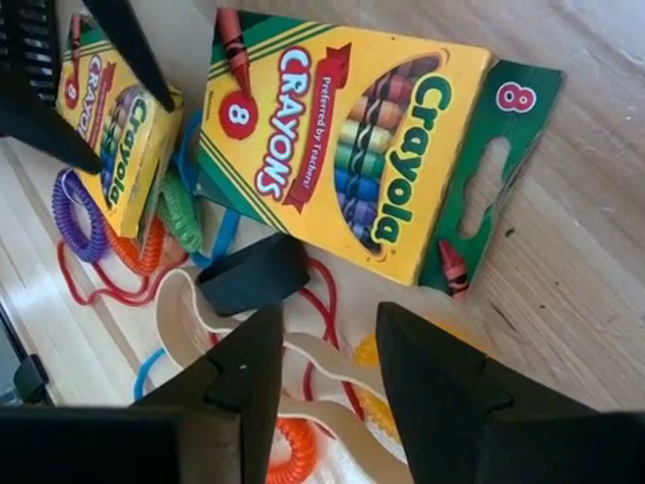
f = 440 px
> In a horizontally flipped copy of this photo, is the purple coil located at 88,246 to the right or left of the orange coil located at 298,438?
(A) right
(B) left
A
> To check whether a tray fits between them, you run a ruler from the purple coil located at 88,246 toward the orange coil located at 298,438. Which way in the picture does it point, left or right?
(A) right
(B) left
A
